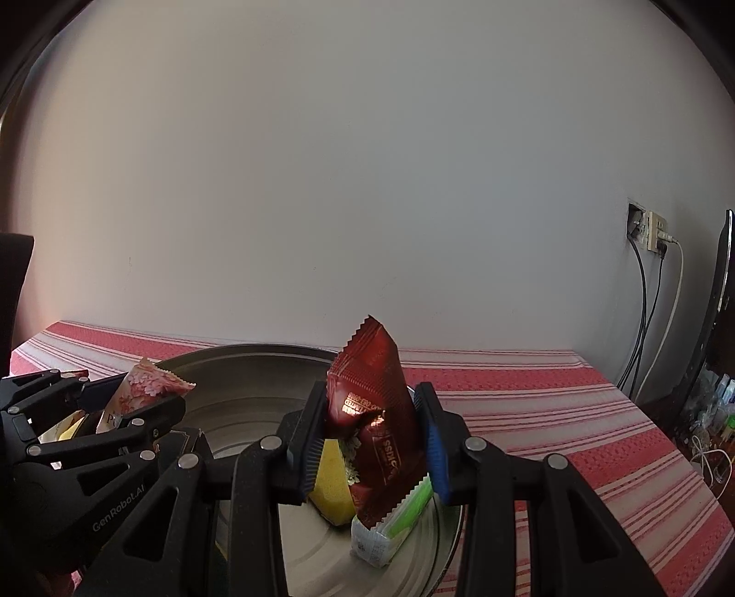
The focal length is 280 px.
measured depth of the spot at [427, 206]: 358 millimetres
the spot at [592, 360] vs the spot at [421, 269] farther: the spot at [592, 360]
the spot at [518, 336] observed depth: 434 millimetres
